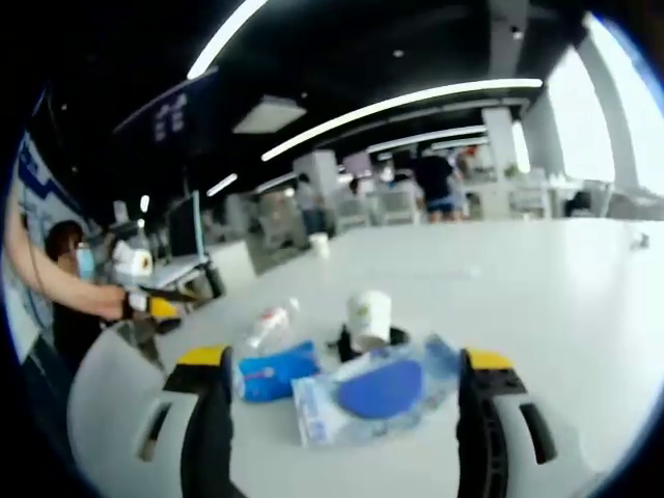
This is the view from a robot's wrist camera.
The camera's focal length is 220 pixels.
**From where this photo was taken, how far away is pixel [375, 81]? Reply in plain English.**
Pixel [375, 81] is at a depth of 265.1 centimetres.

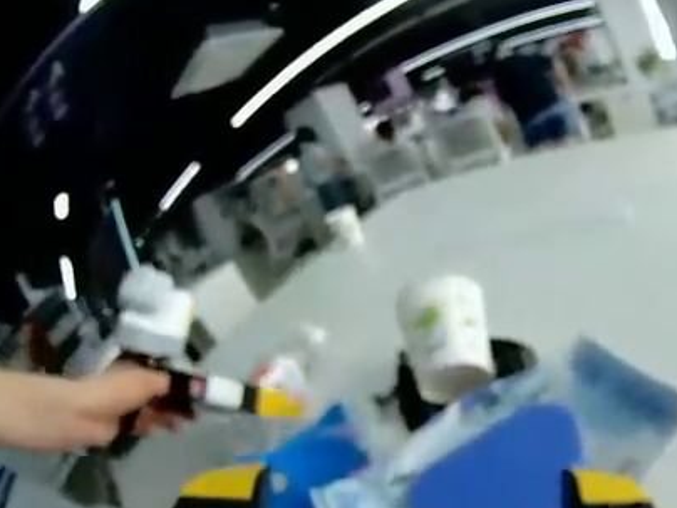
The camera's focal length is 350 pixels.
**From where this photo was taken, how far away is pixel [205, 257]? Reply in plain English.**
Pixel [205, 257] is at a depth of 489.3 centimetres.

